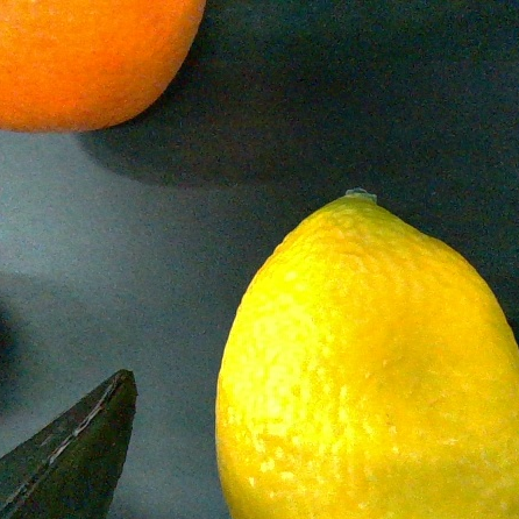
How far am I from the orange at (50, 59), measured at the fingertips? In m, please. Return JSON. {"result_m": 0.089}
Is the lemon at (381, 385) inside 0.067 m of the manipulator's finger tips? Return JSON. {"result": true}
